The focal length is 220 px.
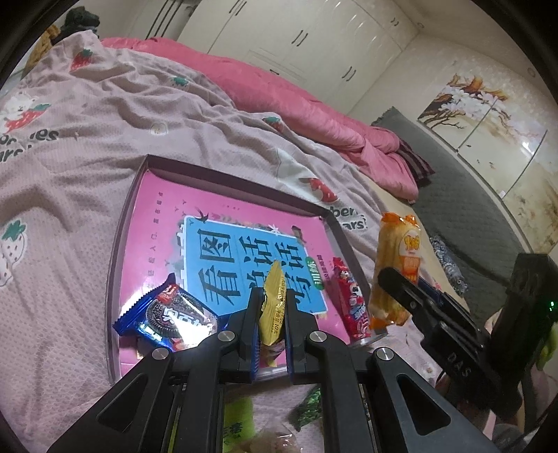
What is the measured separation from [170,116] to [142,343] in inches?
13.92

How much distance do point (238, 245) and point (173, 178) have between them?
0.371ft

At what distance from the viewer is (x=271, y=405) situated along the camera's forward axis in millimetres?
145

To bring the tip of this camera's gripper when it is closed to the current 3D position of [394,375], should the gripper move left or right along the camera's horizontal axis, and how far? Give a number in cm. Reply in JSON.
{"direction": "right", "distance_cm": 3.8}

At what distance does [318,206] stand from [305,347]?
0.985ft

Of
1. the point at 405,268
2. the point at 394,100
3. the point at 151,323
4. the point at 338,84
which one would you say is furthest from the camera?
the point at 338,84

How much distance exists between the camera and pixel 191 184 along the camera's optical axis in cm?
24.6

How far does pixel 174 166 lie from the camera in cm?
22.4

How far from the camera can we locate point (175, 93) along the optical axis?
32.6 centimetres

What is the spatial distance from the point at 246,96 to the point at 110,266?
0.591 m

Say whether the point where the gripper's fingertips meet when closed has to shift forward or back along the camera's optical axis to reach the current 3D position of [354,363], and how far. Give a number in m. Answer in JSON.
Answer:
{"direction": "back", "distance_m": 0.066}

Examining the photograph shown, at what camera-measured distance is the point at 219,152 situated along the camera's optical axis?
1.051 feet

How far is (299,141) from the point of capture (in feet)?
1.691

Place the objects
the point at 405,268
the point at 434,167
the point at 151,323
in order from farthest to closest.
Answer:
the point at 434,167, the point at 405,268, the point at 151,323

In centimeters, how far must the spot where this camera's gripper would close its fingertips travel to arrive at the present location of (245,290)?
8.2

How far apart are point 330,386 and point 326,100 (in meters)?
3.046

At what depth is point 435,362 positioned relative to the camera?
283 mm

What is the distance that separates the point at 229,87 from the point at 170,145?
1.166 ft

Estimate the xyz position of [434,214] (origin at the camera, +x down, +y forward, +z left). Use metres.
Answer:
(-0.178, 1.273, -1.187)

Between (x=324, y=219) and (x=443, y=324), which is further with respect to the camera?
(x=324, y=219)

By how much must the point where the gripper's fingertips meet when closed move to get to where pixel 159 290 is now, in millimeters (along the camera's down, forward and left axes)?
(3, 7, 83)

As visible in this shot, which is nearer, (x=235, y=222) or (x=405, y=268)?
(x=405, y=268)

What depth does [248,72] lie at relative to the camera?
606 millimetres

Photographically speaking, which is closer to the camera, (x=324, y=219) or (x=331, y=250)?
(x=331, y=250)

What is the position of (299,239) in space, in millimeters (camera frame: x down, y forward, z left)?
(1, 312, -36)

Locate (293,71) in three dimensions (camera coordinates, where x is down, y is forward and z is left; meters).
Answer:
(-1.976, 1.983, -0.225)

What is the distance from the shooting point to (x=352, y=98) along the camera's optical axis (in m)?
2.354
